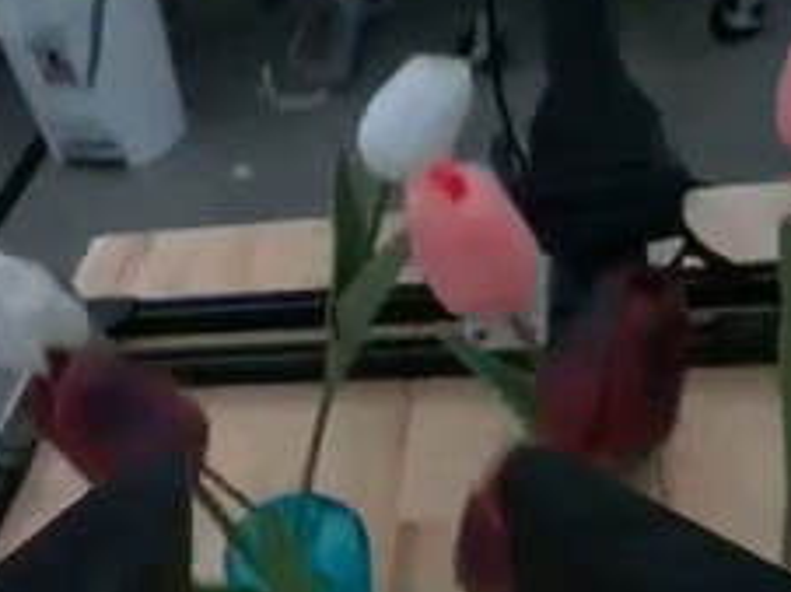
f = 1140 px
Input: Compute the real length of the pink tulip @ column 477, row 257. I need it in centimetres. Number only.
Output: 4.6
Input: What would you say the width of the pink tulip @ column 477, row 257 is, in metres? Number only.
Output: 0.030
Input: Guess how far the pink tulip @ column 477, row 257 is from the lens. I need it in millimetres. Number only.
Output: 302
